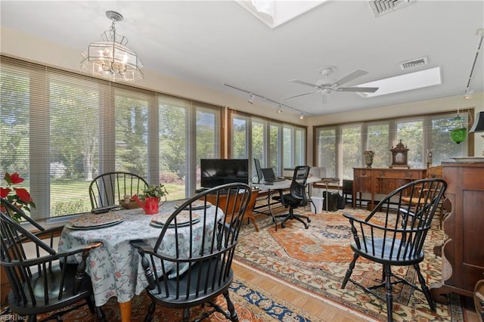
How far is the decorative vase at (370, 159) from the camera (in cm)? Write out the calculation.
Opposite edges: (369, 150), (369, 167)
Real size ≈ 40.0 cm
Size in pixels = 167 − 150 = 17 px
Focal length ≈ 220 px
Distance = focal length × real size / size in pixels = 220 × 40.0 / 17 = 517.6 cm
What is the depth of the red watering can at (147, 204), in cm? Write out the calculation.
Opposite edges: (133, 199), (159, 199)
Real size ≈ 22.1 cm
Size in pixels = 159 − 133 = 26 px
Distance = focal length × real size / size in pixels = 220 × 22.1 / 26 = 187.0 cm
